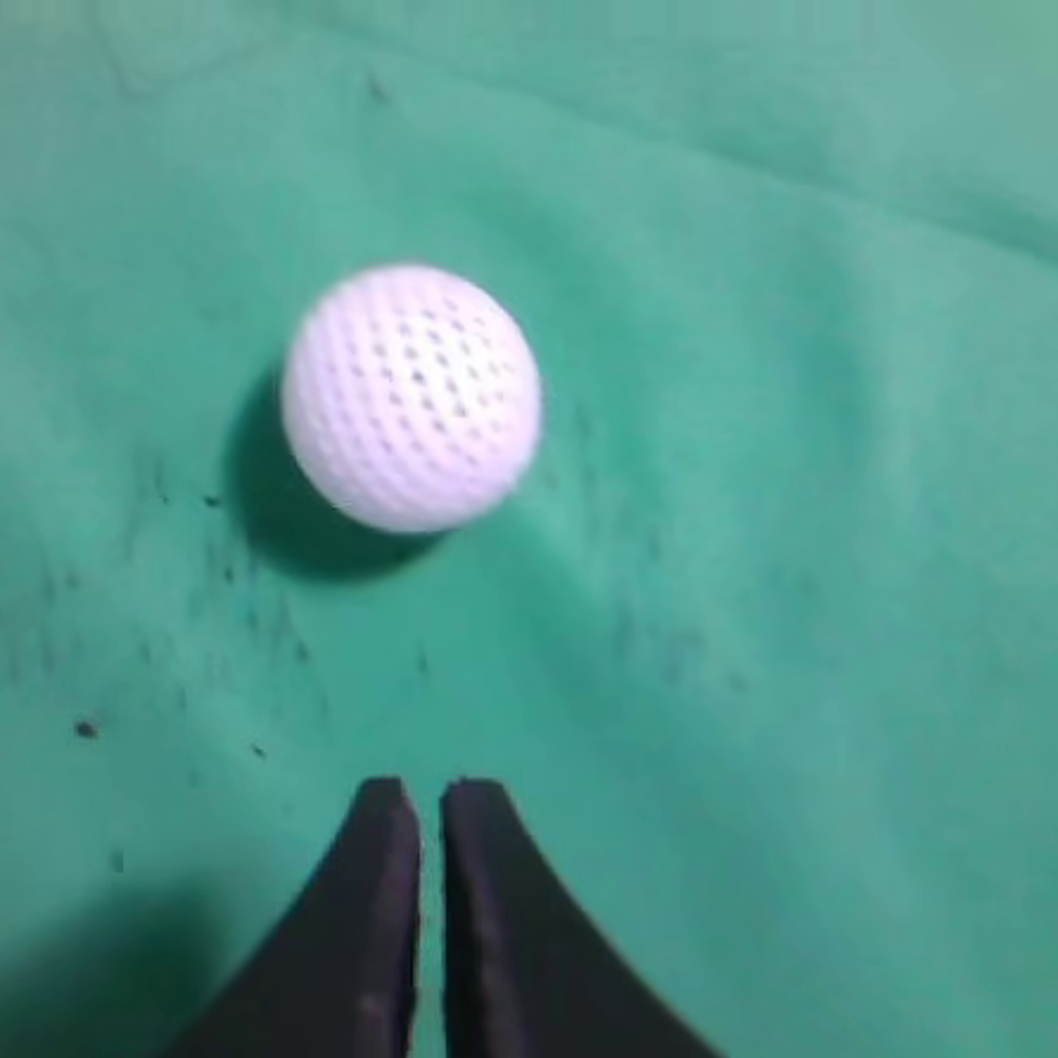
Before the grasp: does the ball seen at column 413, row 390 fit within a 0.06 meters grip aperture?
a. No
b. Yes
b
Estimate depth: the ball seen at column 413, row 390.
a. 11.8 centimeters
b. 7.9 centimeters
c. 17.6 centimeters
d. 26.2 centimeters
c
